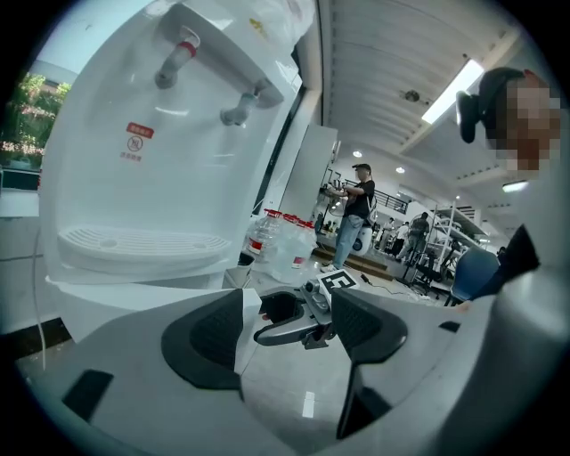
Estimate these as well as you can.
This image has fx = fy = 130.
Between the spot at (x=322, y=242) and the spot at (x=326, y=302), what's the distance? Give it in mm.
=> 2542
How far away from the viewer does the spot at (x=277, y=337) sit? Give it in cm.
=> 15.6
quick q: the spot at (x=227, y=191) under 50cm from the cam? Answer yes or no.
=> yes
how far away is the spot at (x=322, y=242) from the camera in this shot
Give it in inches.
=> 104.6
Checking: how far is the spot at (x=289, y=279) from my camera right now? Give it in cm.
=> 102.1
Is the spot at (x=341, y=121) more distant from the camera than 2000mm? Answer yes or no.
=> yes
